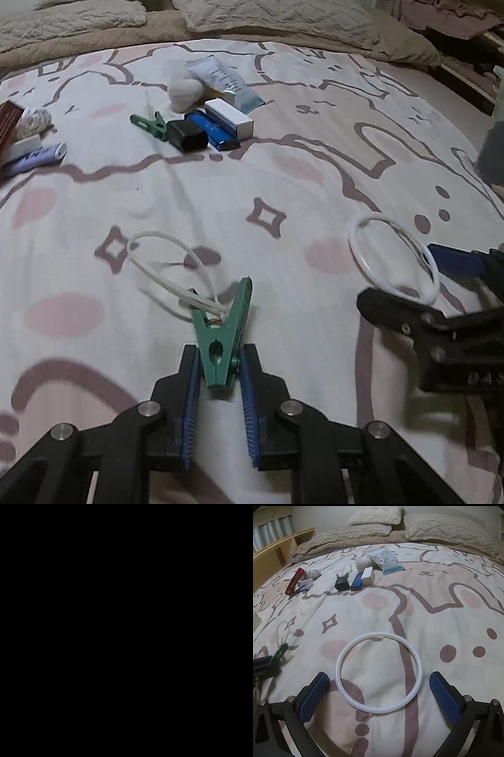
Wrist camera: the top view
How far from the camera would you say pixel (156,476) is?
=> 3.4 in
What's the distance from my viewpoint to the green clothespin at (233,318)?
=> 5.0 in
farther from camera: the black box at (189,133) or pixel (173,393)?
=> the black box at (189,133)
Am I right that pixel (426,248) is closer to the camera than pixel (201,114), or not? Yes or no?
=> yes
